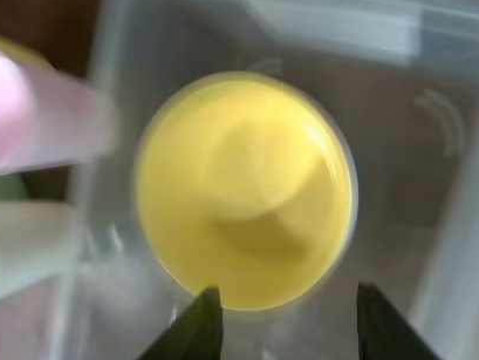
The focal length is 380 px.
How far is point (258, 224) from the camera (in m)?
0.233
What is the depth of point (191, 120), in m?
0.214
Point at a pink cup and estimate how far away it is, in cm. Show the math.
Location: (34, 122)
Endpoints: (33, 65), (33, 168)
Size in the image = 168 − 65 = 103 px
Real size ≈ 6.7 cm
Depth = focal length × real size ÷ size in the image = 380 × 6.7 ÷ 103 = 24.7 cm
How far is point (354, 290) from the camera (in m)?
0.242
